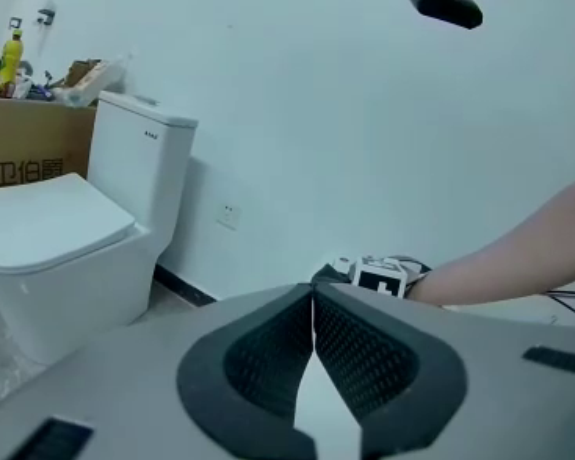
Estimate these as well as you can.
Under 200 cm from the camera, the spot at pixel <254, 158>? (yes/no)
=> yes
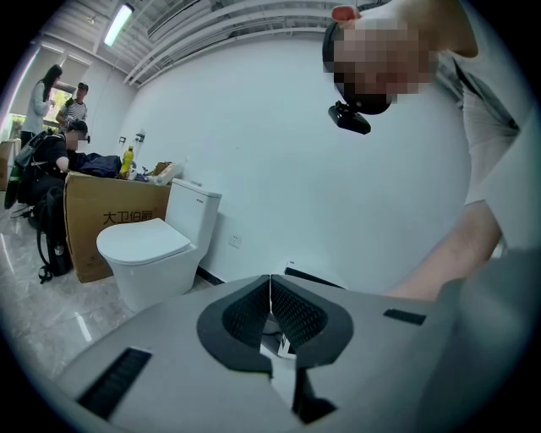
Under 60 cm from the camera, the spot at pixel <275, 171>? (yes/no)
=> no
